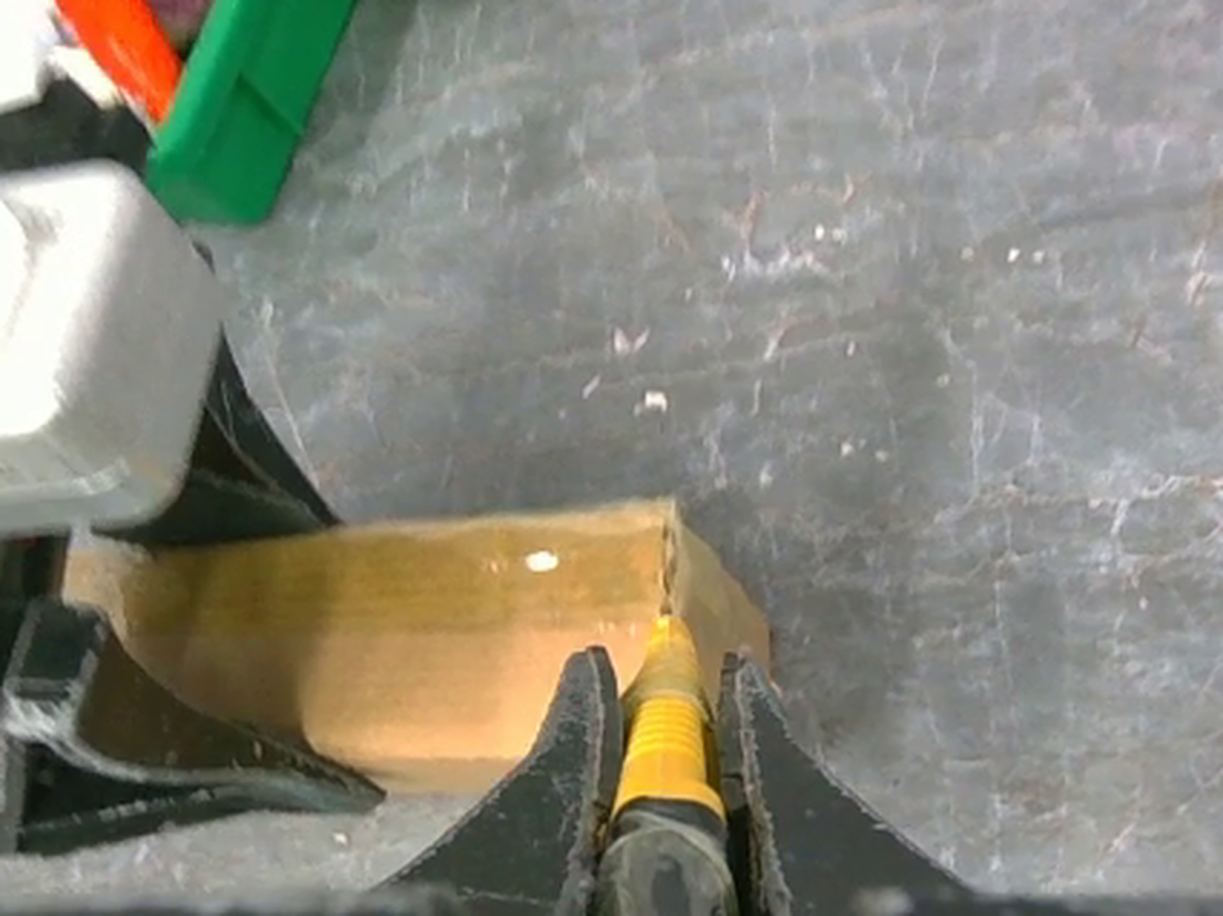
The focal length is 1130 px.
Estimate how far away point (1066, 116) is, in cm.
34.4
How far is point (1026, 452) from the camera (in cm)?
31.8
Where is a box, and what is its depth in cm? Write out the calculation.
Position in the image: (406, 647)
Edge pixels: (411, 524), (430, 791)
Size in pixels = sqrt((430 - 411)^2 + (791 - 524)^2) = 268 px
Physical size ≈ 6.2 cm
Depth = focal length * physical size / size in pixels = 1130 * 6.2 / 268 = 26.1 cm
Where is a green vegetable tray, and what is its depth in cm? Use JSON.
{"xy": [228, 139], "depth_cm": 39.2}
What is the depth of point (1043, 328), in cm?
32.7
